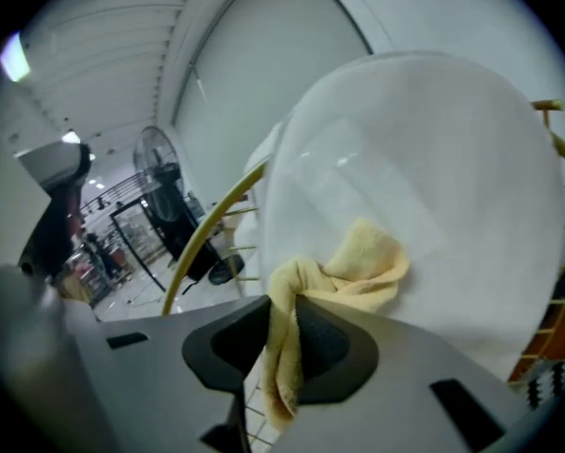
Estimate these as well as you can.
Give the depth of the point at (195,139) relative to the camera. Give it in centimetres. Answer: 209 cm
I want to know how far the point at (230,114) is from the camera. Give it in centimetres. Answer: 131 cm
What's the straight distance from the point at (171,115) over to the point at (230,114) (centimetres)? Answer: 218 cm
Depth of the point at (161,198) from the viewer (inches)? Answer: 39 in
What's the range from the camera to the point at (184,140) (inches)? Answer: 95 in
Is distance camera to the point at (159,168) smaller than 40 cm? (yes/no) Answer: no
